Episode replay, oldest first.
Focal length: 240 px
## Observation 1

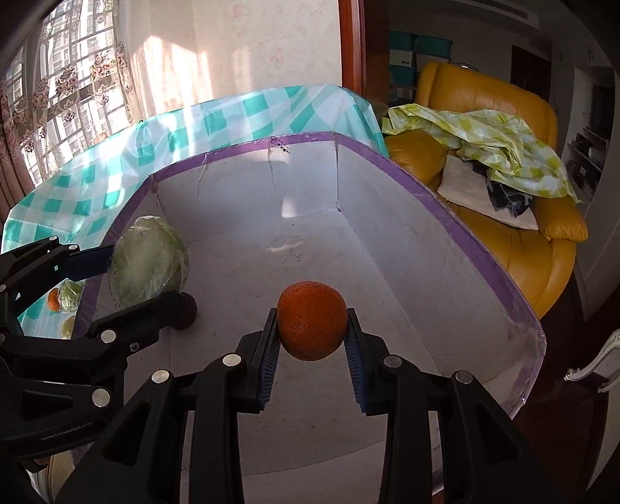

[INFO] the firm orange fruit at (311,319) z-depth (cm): 9.6
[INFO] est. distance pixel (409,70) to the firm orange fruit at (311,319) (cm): 416.3
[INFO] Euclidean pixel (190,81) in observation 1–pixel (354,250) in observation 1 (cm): 118.5
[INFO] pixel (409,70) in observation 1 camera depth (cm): 263.4
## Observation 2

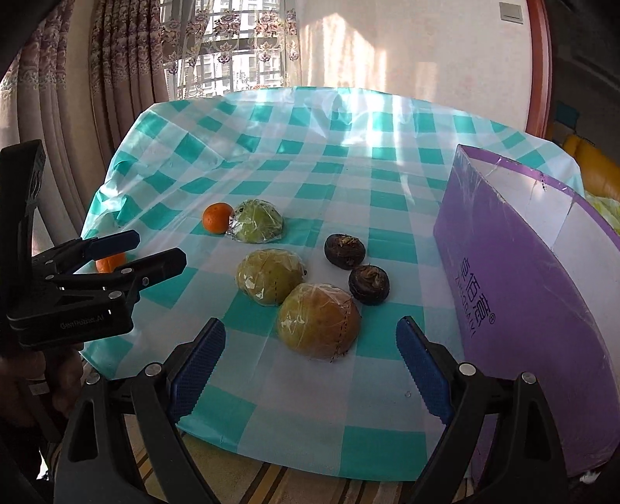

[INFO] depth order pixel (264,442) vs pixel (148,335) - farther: pixel (148,335)
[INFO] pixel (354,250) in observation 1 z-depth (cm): 28.4
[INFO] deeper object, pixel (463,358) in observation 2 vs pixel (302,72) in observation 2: pixel (302,72) in observation 2
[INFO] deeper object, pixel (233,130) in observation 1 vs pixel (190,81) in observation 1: pixel (190,81) in observation 1
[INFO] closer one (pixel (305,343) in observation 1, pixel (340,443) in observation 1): pixel (305,343) in observation 1
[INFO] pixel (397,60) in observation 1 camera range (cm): 261.2
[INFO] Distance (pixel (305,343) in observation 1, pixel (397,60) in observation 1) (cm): 424.5
